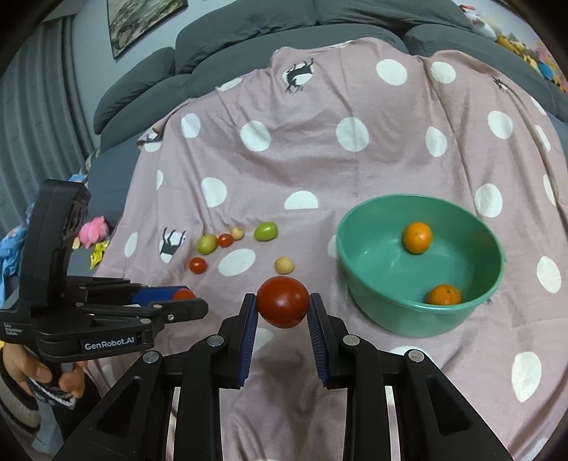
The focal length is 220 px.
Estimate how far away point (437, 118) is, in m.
0.34
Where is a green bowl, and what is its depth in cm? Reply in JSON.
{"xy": [389, 281], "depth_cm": 26.0}
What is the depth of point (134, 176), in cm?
51.4
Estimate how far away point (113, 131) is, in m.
0.68
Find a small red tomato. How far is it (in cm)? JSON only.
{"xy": [283, 300], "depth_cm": 10.5}
